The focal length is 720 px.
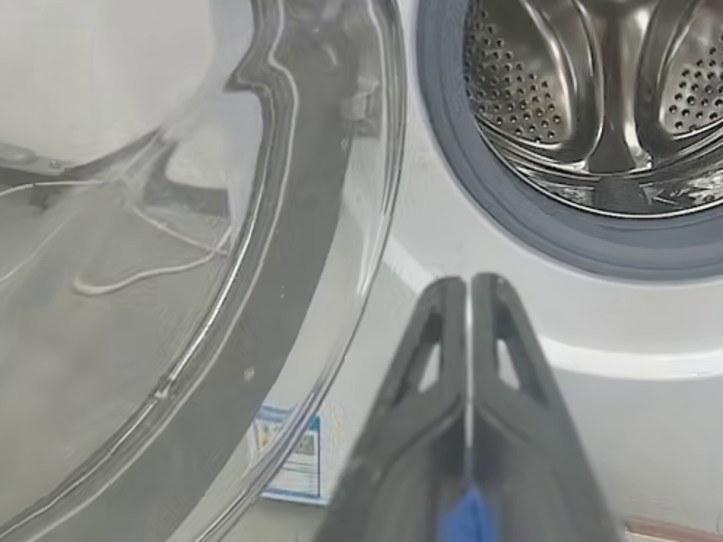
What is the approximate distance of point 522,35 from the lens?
0.820 meters

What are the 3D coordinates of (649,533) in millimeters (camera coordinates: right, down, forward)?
(221, 205, 532)

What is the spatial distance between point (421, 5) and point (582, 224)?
8.04 inches

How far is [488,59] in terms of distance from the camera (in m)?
0.847

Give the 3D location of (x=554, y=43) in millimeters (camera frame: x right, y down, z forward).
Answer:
(225, -270, 816)

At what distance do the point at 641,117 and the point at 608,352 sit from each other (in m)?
0.411

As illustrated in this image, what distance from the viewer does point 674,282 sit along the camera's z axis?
52.1 centimetres

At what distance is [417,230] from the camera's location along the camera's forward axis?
21.44 inches

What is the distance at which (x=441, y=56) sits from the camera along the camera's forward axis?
473 mm

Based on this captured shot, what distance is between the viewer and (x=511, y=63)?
32.95 inches

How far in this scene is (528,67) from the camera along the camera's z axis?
2.745ft

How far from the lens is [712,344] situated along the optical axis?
53.7 centimetres

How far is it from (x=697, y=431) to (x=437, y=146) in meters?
0.324

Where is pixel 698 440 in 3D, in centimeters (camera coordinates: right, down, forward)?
(28.4, 14.5, 57.4)

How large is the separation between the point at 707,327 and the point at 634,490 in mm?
177

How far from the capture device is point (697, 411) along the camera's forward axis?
0.559 meters
